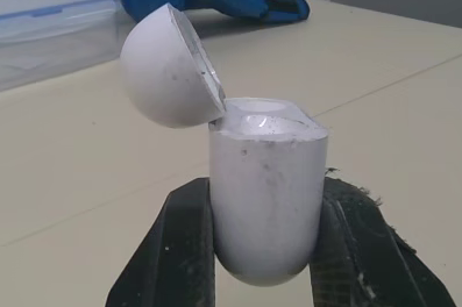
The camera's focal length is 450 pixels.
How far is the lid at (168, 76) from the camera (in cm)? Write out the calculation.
Actual size ≈ 1.9 cm
Opposite edges: (142, 21), (192, 124)
Apparent size = sqrt((192 - 142)^2 + (124 - 21)^2) = 114 px
Distance = focal length * actual size / apparent size = 450 * 1.9 / 114 = 7.5 cm
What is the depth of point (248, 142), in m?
0.07
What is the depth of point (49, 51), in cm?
46.5
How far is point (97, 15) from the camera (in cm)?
49.6
